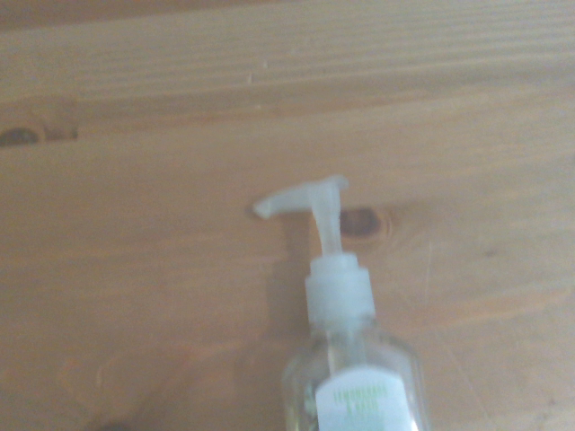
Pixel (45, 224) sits 9.6 inches from the camera.
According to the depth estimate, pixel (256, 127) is 10.1 inches from the camera.
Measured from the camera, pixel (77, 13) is 10.6 inches away.
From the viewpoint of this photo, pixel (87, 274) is 9.4 inches away.
